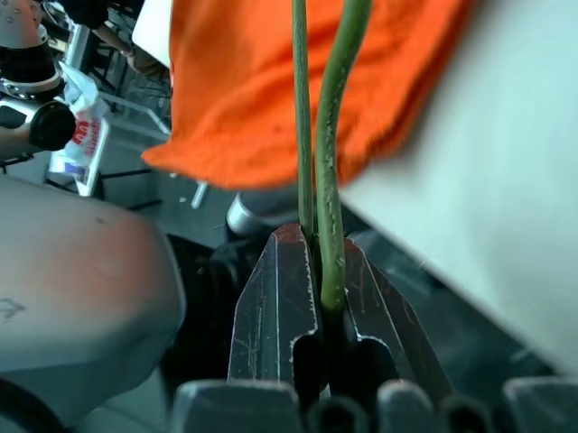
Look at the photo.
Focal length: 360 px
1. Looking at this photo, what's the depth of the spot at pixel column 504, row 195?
around 0.145 m
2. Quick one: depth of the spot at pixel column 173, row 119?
around 0.374 m
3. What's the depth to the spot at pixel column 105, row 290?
around 0.269 m
